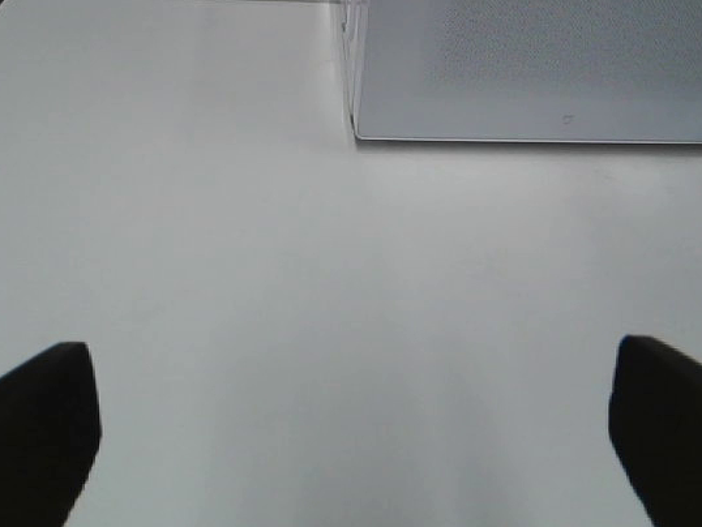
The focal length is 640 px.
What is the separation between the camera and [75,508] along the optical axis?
0.345m

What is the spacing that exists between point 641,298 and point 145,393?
326 mm

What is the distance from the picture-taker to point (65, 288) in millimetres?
431

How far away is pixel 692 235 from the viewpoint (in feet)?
1.564

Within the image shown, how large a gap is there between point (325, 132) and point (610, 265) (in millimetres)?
248

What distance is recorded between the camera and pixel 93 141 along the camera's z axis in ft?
1.720

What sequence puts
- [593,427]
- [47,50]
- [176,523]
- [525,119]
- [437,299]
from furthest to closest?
1. [47,50]
2. [525,119]
3. [437,299]
4. [593,427]
5. [176,523]

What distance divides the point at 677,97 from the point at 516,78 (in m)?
0.129

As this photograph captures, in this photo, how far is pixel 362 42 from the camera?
0.451 meters

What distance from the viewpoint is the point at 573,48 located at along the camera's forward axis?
1.474ft

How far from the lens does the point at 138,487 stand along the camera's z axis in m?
0.353

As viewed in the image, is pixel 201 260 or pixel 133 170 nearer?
pixel 201 260

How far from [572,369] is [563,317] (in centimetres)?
3.8

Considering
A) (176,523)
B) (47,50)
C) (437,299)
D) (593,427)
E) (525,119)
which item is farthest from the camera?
(47,50)

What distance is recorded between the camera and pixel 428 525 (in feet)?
1.137

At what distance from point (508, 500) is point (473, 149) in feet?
0.926

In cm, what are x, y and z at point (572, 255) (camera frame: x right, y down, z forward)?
(15.9, -0.6, 46.2)

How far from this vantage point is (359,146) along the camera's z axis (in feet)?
1.739

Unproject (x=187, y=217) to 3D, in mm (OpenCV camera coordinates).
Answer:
(-121, -34, 476)

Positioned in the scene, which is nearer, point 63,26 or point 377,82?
point 377,82

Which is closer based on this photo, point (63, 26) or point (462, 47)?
point (462, 47)

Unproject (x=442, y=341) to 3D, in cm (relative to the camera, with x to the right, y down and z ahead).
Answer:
(5.9, 4.9, 41.6)

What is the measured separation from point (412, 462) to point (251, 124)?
314 millimetres
